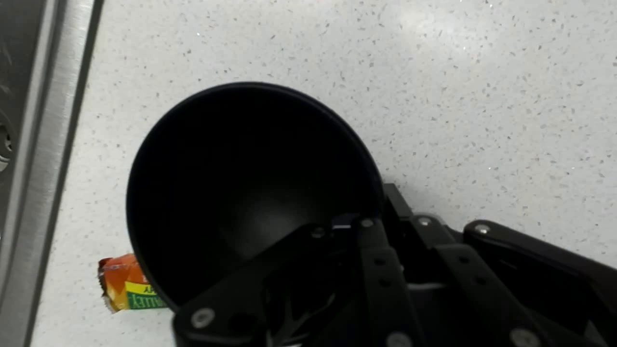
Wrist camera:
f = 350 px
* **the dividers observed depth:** no dividers in this image
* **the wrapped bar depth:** 27.4 cm
